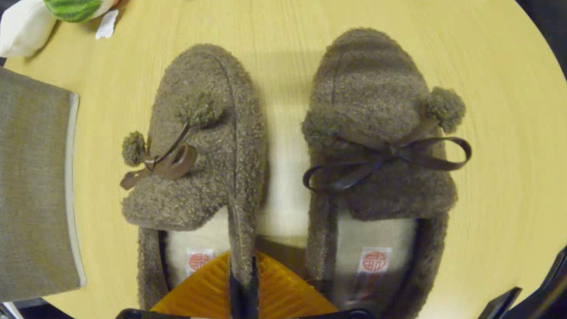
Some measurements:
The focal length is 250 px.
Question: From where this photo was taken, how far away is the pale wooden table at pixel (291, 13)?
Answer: 194 mm.

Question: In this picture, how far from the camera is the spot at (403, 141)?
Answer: 100 mm.

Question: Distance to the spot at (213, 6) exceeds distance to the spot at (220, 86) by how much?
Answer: 68 mm.

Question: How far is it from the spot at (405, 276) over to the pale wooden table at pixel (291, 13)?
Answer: 258 mm.

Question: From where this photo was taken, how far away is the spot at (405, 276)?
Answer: 120 mm.

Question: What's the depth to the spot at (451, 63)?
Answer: 170 mm.

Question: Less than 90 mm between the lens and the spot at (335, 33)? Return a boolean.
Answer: False

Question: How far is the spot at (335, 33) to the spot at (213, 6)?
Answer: 135 mm.

